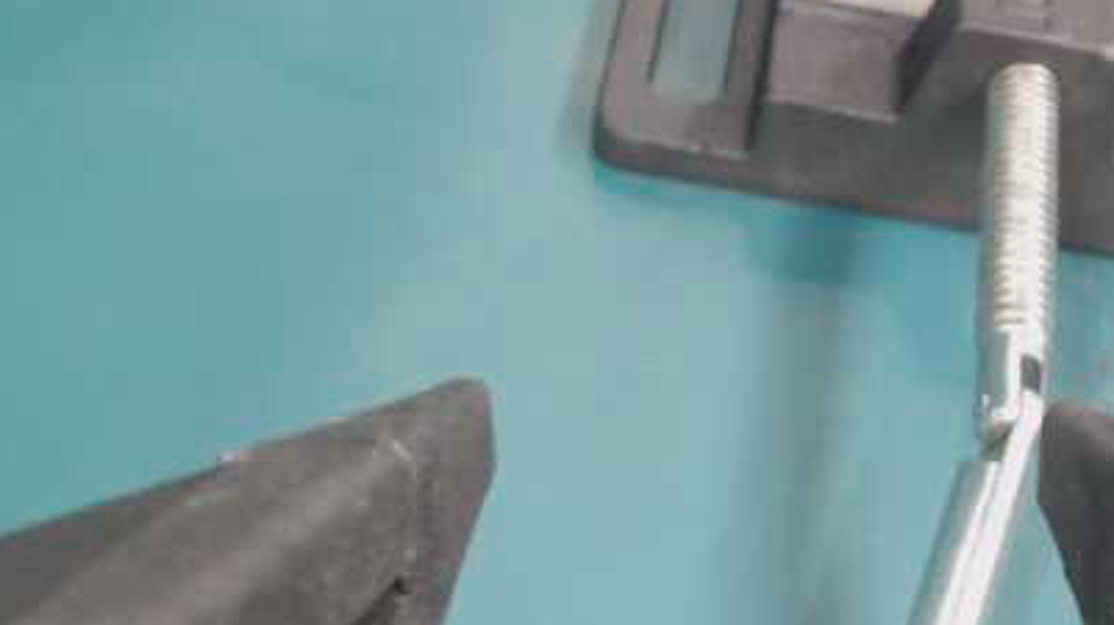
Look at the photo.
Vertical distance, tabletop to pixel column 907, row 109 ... 0.030 metres
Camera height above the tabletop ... 0.258 metres
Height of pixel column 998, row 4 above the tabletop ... 0.053 metres
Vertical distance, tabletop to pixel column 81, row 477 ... 0.000 metres
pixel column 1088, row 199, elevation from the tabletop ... 0.016 metres
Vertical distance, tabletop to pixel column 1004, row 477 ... 0.040 metres
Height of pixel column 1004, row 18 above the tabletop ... 0.053 metres
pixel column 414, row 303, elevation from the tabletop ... 0.000 metres
